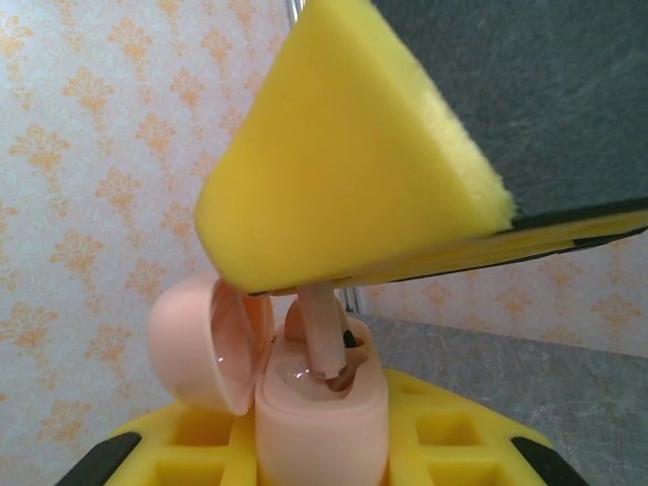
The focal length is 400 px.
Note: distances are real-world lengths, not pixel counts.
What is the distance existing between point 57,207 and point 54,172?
0.04 meters

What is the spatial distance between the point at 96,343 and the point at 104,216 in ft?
0.53

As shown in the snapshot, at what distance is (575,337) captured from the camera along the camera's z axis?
642mm

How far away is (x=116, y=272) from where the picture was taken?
513mm

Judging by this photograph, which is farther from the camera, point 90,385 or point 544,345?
point 544,345

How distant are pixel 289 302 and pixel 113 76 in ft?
1.52

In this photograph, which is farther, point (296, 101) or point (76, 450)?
point (76, 450)

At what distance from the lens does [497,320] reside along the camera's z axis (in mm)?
715

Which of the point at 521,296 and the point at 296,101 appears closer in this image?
the point at 296,101

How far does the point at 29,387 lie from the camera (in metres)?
0.44

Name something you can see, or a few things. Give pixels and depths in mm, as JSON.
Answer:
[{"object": "pale pink earbud", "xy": [322, 339], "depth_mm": 64}, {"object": "pale pink charging case", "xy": [322, 426], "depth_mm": 51}]

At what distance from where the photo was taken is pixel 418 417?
0.07 m

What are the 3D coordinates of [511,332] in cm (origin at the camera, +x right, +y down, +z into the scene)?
(34.4, 15.8, 70.7)

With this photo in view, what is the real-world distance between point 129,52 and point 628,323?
0.81 metres

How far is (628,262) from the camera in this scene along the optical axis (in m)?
0.57

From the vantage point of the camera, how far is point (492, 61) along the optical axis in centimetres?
4.0

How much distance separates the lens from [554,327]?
2.160 feet

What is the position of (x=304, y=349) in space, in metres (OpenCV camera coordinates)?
(-0.003, 0.019, 0.071)
